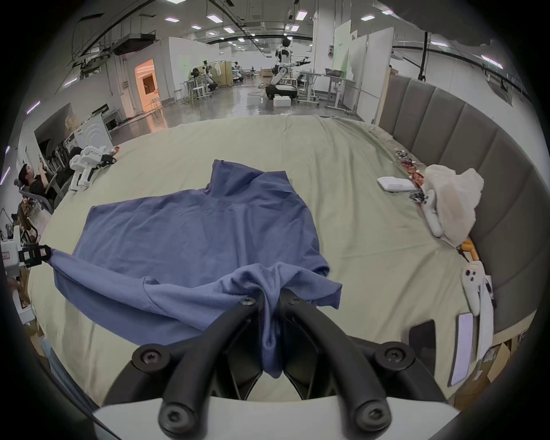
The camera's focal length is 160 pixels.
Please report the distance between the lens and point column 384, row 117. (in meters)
0.629 m
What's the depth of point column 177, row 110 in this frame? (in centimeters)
333.5 cm
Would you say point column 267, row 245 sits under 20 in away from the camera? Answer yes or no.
yes
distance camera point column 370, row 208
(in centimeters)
31.5 cm
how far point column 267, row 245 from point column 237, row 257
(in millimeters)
53 mm
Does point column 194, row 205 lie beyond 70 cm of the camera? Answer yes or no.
no
